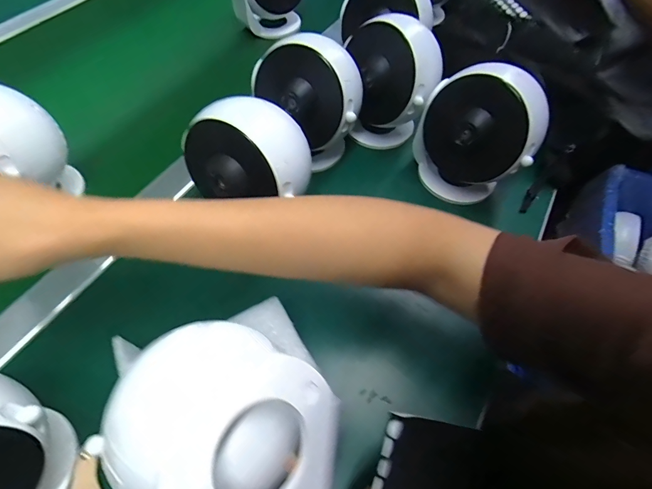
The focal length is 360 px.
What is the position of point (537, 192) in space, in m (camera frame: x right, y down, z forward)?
(0.233, -0.057, 0.391)

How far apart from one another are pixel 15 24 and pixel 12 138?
17.43 inches

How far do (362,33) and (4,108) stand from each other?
332 mm

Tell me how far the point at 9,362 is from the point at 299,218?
0.254 meters

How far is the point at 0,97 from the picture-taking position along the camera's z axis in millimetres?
303

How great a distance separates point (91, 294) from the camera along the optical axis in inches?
12.59

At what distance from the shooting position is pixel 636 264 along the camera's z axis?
2.201 feet

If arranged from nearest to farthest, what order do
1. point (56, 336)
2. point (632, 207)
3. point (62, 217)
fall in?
point (62, 217) → point (56, 336) → point (632, 207)

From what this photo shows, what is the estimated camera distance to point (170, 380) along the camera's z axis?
0.184 metres

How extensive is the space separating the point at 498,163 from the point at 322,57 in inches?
7.24

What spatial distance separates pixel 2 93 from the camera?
0.307 metres

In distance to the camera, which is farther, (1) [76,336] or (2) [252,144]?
(1) [76,336]

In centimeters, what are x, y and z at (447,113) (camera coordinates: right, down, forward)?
(11.6, -12.5, 34.0)

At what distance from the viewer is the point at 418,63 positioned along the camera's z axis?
33.4cm

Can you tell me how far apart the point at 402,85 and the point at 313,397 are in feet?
1.006

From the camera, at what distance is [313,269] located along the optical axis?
0.226 metres

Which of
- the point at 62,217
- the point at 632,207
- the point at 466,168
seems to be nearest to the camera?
the point at 62,217

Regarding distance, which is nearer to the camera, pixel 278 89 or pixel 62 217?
pixel 62 217

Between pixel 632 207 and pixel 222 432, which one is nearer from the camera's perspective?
pixel 222 432

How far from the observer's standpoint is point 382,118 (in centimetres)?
39.1

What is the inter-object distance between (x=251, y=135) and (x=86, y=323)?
224 millimetres

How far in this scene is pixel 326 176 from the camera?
0.434 meters

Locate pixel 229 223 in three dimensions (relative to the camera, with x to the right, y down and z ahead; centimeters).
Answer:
(-5.8, -1.3, 21.3)
